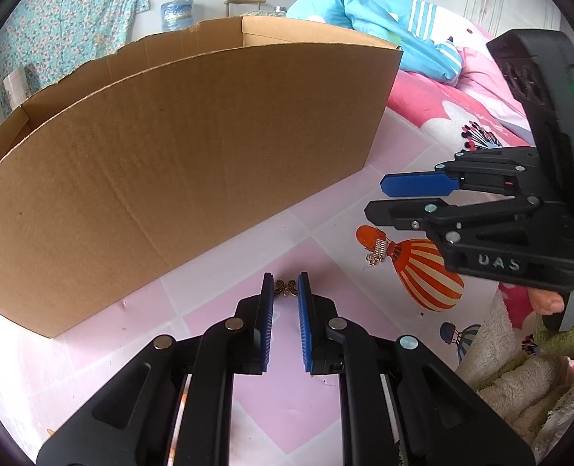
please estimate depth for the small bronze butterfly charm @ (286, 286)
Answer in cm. approx. 13 cm
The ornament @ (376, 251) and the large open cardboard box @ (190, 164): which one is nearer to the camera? the large open cardboard box
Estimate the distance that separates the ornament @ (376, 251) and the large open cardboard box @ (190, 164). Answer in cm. approx. 12 cm
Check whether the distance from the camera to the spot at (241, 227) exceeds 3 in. yes
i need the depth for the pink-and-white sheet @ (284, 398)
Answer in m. approx. 0.10 m
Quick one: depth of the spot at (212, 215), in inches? approx. 5 in
